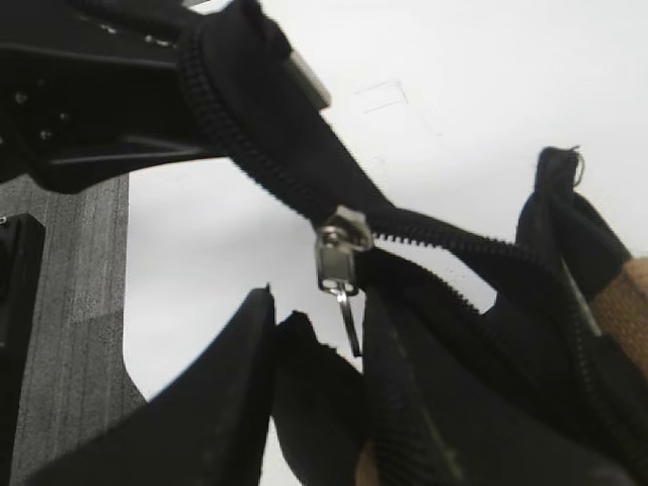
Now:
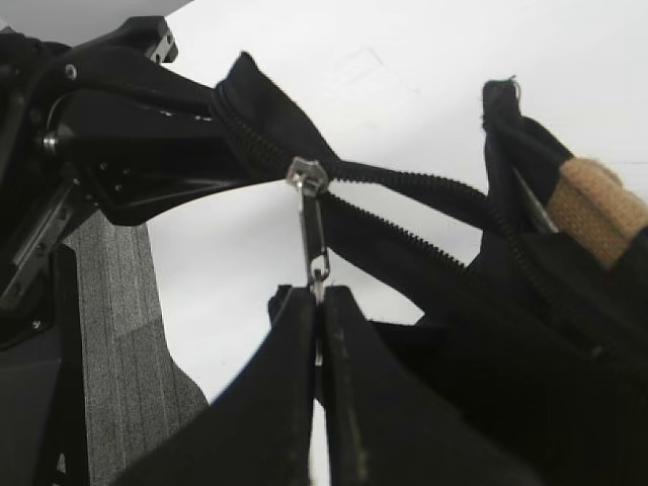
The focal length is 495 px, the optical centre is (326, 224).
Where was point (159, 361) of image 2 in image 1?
[111, 356]
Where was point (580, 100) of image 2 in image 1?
[604, 178]
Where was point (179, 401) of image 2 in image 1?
[124, 402]
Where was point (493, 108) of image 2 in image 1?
[550, 178]
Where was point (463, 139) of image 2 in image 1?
[476, 193]
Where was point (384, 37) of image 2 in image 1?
[411, 74]
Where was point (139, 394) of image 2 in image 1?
[83, 386]
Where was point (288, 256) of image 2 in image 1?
[270, 281]
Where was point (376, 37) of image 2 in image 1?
[403, 73]
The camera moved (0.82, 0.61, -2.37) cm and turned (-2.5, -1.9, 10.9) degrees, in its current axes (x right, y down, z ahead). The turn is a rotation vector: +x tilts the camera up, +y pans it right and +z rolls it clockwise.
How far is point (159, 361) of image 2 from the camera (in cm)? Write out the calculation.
Same point in image 1: (111, 356)
Lens distortion: small
Corrected for the turn = (111, 356) rotated by (2.5, 1.9, -10.9) degrees = (159, 367)
Shift in y = 367 - 361 = 6 px, too small to triangulate
Depth ≈ 124.4 cm
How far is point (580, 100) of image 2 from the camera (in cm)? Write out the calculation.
Same point in image 1: (604, 178)
Lens distortion: small
Corrected for the turn = (604, 178) rotated by (2.5, 1.9, -10.9) degrees = (612, 100)
Shift in x = 612 - 580 = 32 px
Pixels from centre = 612 - 326 = 286 px
Depth = (focal length · move right - pixels from centre · move ahead) / shift = (495 · 0.82 - 286 · (-2.37)) / 32 = (405.9 - (-677.82)) / 32 = 1083.72 / 32 = 33.9 cm
